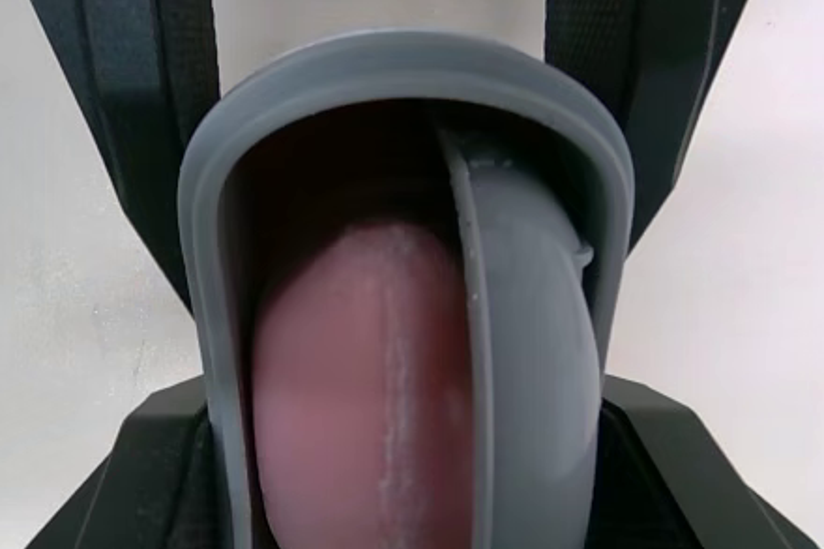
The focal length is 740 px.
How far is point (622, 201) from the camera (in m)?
0.068
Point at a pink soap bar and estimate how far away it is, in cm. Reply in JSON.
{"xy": [362, 375], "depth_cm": 6.0}
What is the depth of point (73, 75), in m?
0.068
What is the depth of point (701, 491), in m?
0.063
